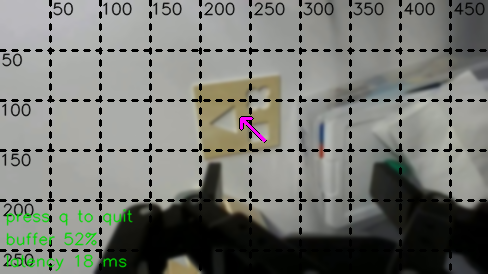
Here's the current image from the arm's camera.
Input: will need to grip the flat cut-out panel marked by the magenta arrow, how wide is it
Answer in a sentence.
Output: It's about 13.3 cm across.
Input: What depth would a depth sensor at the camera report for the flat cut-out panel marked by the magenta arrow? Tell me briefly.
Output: About 44.1 cm from the camera.
